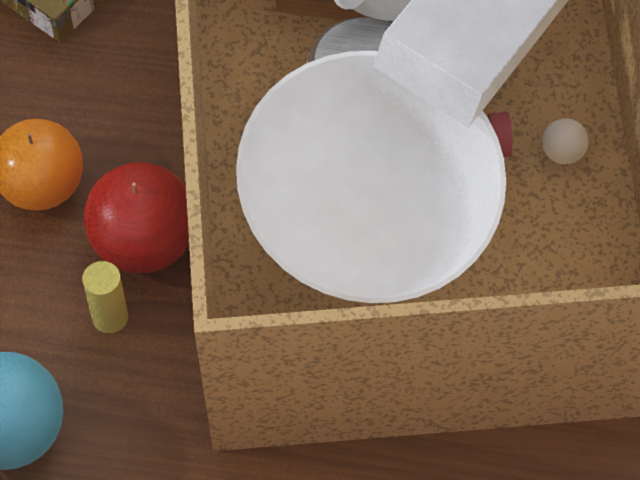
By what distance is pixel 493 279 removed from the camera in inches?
58.15

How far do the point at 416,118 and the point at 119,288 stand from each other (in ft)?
0.713

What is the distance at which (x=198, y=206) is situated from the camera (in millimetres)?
1316

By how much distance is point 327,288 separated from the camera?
4.412 feet

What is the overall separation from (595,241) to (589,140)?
7.8 cm

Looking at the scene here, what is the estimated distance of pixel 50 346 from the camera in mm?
1464

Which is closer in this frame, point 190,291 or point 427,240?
point 427,240

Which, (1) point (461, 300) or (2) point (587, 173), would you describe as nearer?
(1) point (461, 300)

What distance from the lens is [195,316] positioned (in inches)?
50.45

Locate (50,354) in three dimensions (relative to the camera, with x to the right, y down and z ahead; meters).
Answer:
(-0.175, 0.075, 1.461)

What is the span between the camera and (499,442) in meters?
1.424

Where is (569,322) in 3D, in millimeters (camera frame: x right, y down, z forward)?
(145, 48, 1304)

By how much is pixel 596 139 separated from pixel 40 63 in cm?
39.0

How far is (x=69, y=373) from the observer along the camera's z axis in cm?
145.4

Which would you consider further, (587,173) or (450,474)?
(587,173)

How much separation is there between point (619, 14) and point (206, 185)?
301mm

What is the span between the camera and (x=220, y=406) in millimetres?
1367
